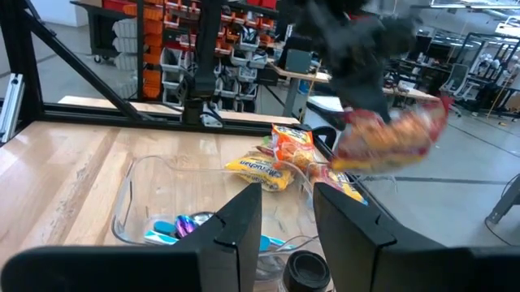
Determine how far the end effector tips are from the jar lid. Reply in plain English. Answer: The jar lid sits 179 mm from the gripper's fingertips.
What left-right shift would put the TCP in line with the packet at column 253, row 165? Reply in plain English. Answer: Measured sideways from the fingers, the position of the packet at column 253, row 165 is 27 mm to the left.
